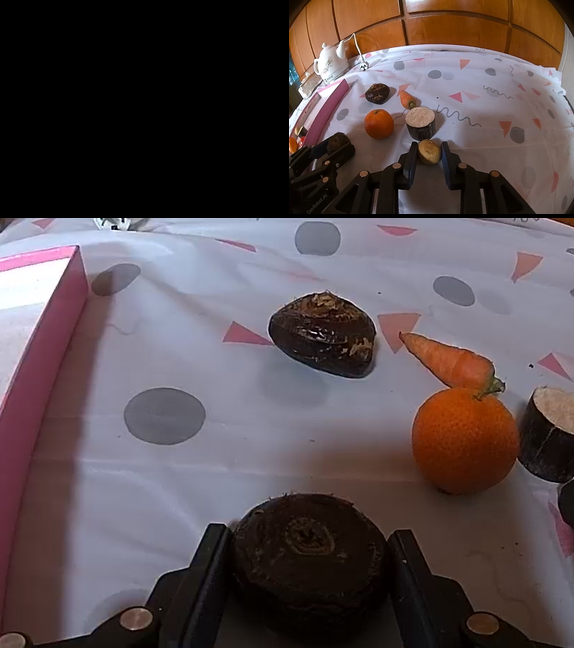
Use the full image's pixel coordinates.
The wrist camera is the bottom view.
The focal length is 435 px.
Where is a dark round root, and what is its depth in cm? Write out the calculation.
Position in the image: (310, 564)
Edges: (232, 567), (388, 567)
Apparent size = 388 − 232 = 156 px
True size ≈ 3.9 cm
Depth = focal length × true size / apparent size = 435 × 3.9 / 156 = 10.9 cm
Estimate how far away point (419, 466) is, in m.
0.16
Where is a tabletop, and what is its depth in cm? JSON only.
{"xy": [241, 455], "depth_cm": 15.0}
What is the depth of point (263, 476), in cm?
14.5
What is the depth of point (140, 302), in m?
0.21
